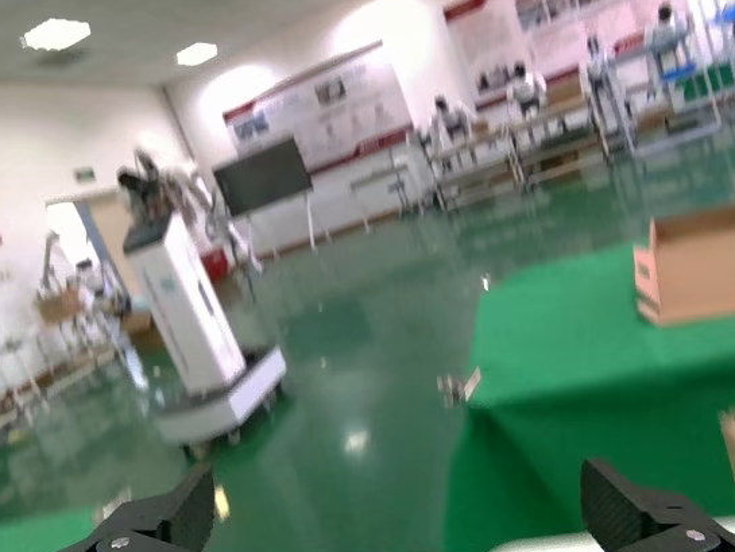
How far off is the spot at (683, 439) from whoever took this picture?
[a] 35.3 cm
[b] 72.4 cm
[b]
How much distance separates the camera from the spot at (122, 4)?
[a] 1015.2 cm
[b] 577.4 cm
[b]
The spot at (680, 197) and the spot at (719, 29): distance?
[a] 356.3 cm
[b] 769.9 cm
[a]
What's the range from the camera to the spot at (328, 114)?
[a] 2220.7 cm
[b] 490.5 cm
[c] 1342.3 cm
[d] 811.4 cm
[d]
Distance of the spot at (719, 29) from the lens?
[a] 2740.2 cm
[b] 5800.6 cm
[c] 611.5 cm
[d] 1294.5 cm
[c]
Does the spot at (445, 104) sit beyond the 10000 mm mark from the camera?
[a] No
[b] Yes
[a]
